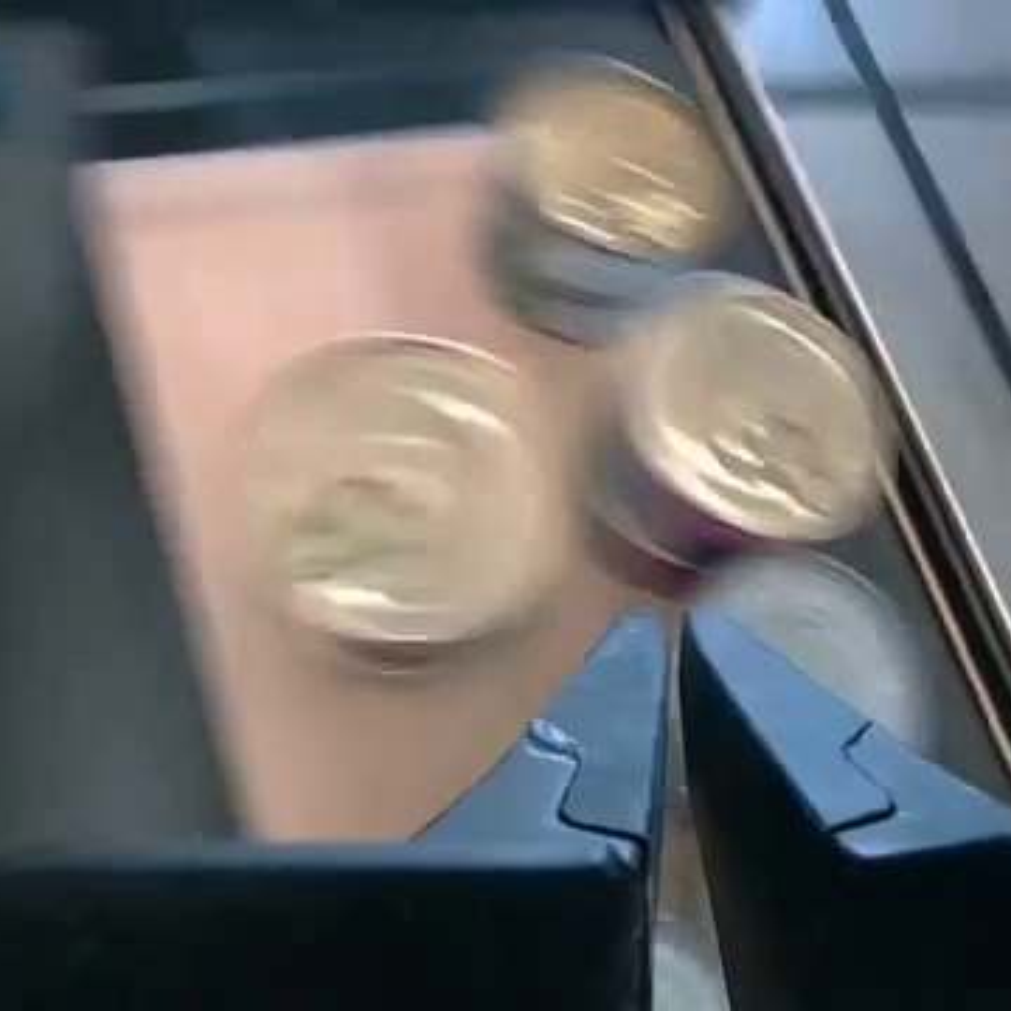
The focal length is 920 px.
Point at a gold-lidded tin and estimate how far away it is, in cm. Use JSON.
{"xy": [397, 476], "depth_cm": 24.5}
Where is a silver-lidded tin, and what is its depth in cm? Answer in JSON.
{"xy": [739, 467], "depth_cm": 28.0}
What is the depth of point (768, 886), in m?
0.072
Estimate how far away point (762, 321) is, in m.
0.303
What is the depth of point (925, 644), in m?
0.542
